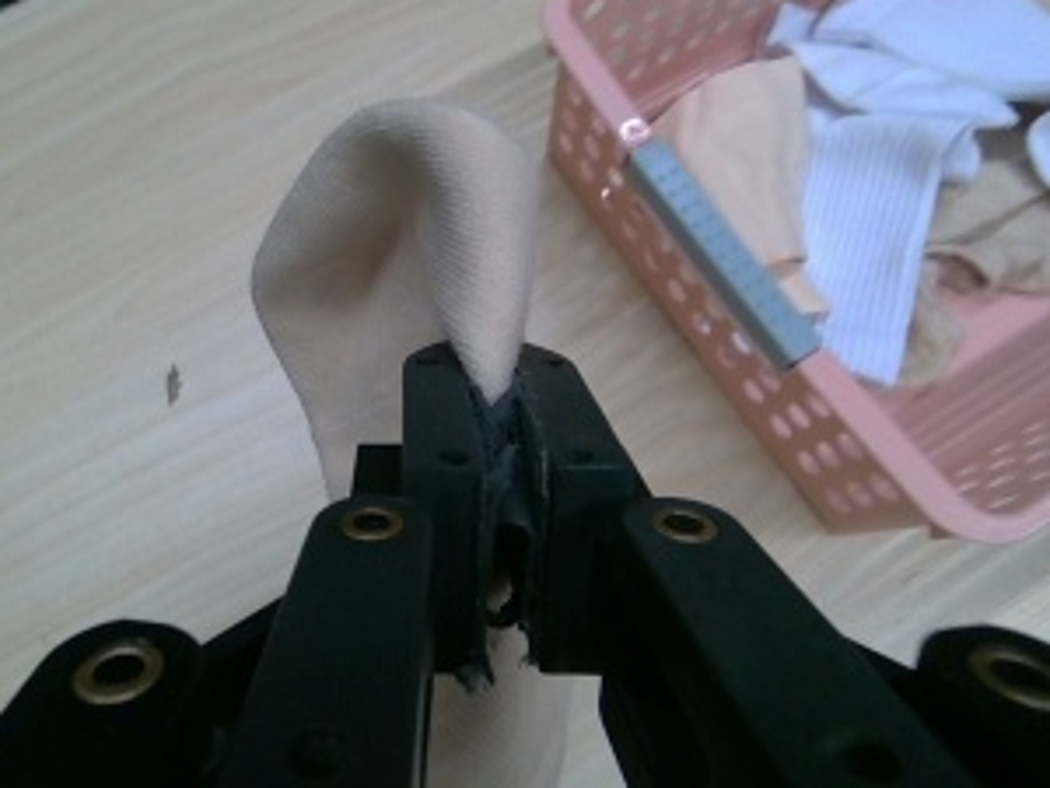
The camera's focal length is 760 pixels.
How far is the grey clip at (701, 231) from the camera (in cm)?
22.3
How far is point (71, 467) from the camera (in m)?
0.294
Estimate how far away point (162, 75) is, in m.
0.351
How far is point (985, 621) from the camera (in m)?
0.263
